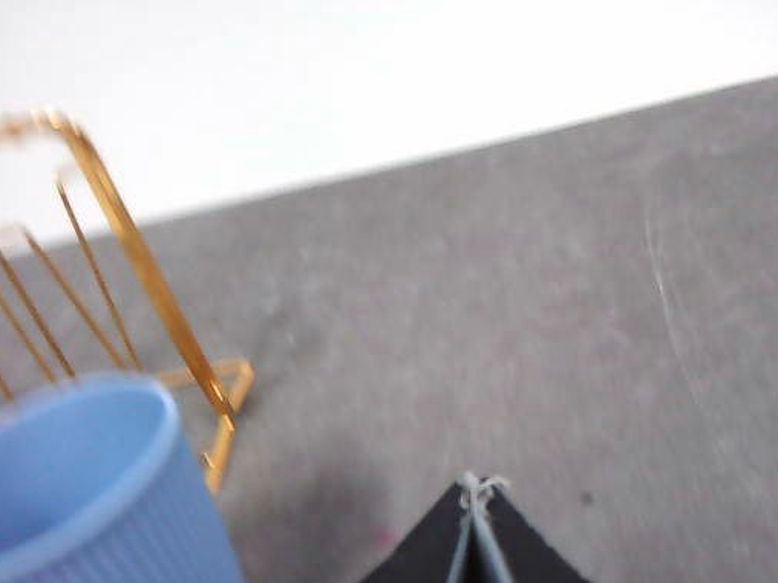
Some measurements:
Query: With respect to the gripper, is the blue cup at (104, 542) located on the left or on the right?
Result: left
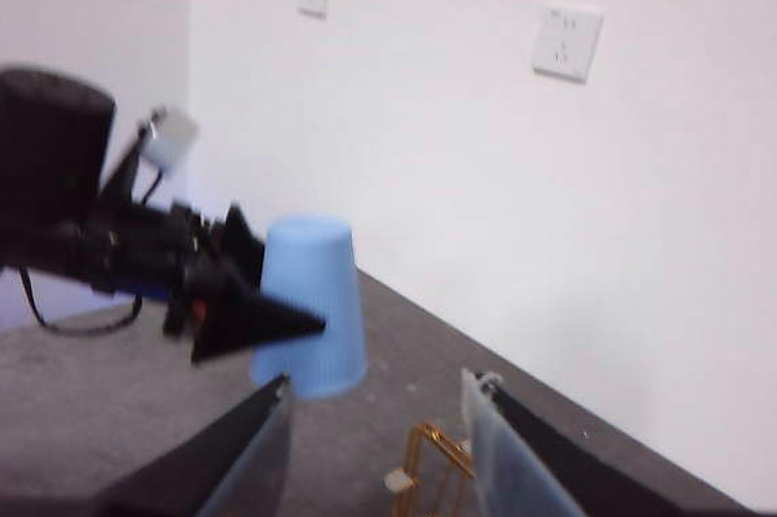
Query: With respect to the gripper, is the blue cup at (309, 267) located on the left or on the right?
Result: left
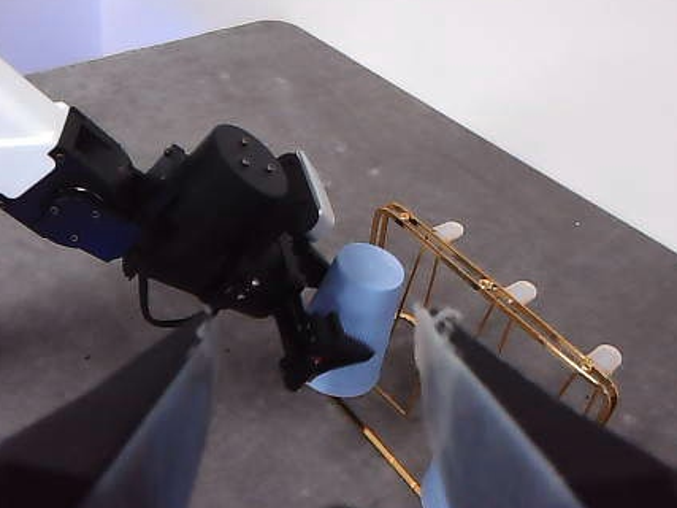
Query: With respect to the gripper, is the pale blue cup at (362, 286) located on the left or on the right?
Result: right
